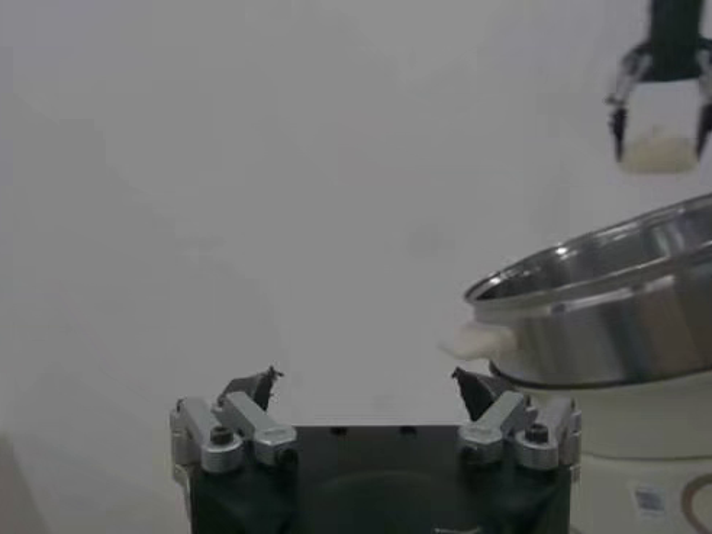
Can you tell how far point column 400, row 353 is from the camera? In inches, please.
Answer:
29.2 inches
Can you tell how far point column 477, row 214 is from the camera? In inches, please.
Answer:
30.2 inches
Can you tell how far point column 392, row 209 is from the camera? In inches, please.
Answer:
29.0 inches
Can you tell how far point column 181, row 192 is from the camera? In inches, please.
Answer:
26.7 inches
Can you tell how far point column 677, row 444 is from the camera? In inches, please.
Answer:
12.3 inches
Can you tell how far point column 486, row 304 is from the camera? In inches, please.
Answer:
15.1 inches
